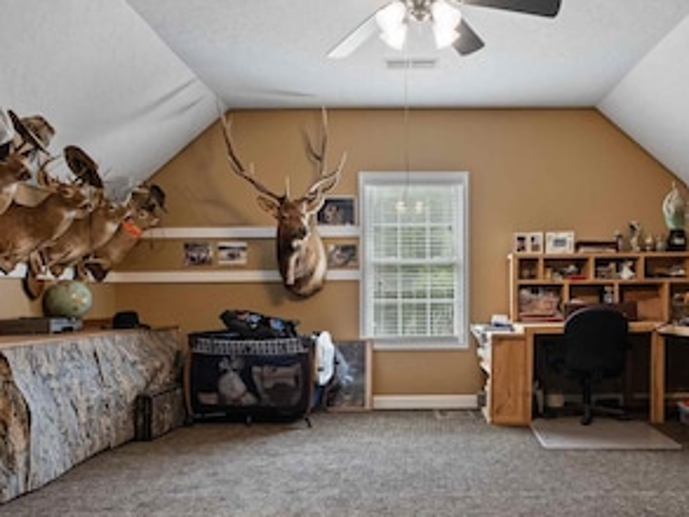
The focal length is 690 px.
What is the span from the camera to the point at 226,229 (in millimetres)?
7036

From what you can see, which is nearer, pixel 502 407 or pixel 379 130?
pixel 502 407

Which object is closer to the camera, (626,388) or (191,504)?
(191,504)

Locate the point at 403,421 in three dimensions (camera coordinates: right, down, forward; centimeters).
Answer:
(54, 146, 602)

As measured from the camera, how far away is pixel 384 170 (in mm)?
6907

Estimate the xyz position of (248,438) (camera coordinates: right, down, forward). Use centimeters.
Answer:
(-74, 142, 540)

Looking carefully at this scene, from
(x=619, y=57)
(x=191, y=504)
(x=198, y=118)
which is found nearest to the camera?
(x=191, y=504)

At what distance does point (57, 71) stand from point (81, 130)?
0.87 meters

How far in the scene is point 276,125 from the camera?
7049mm

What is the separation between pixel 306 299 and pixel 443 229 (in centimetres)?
151

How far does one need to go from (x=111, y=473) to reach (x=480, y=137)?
451 centimetres

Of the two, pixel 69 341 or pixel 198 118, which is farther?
pixel 198 118

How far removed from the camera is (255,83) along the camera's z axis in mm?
6312

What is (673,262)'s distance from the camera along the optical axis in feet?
21.2

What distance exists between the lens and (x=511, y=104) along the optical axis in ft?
22.1

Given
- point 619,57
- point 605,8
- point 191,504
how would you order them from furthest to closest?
point 619,57
point 605,8
point 191,504

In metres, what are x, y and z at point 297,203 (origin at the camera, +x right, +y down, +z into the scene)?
(-0.38, -0.45, 6.23)

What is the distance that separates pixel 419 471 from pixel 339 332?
9.08 ft

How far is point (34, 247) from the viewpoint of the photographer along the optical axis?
5425mm

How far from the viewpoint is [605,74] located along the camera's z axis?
585cm

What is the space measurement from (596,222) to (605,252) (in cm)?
42

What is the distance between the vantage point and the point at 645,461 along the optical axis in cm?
424

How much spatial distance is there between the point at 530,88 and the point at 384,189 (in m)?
1.65
